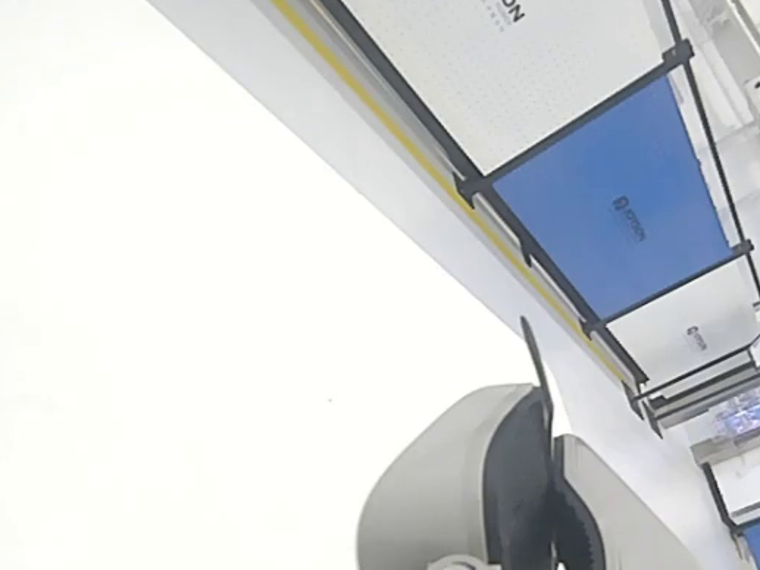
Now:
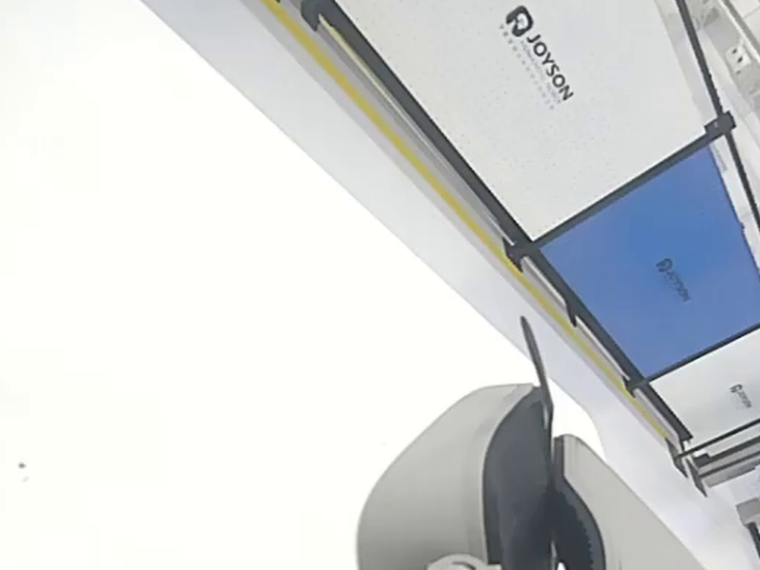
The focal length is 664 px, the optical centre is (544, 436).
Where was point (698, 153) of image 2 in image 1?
[655, 83]
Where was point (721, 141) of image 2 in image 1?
[678, 71]
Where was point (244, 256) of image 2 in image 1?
[158, 200]
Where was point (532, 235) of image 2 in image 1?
[484, 170]
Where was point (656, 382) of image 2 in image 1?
[612, 324]
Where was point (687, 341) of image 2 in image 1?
[643, 282]
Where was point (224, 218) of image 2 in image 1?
[131, 155]
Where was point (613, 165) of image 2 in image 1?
[567, 93]
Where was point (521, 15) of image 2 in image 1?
out of view
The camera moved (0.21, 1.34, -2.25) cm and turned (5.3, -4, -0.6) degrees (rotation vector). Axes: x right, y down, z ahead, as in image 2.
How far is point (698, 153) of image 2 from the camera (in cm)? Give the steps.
Same point in image 1: (655, 83)
Lens distortion: small
Corrected for the turn = (655, 83) rotated by (-5.3, 4, 0.6) degrees = (701, 155)
Shift in x = 701 - 698 = 3 px, too small to triangulate
Estimated depth ≈ 243.7 cm
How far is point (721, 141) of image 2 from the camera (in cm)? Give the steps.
Same point in image 1: (678, 71)
Lens distortion: small
Corrected for the turn = (678, 71) rotated by (-5.3, 4, 0.6) degrees = (723, 144)
Shift in y = 144 - 141 = 3 px, too small to triangulate
Estimated depth ≈ 245.7 cm
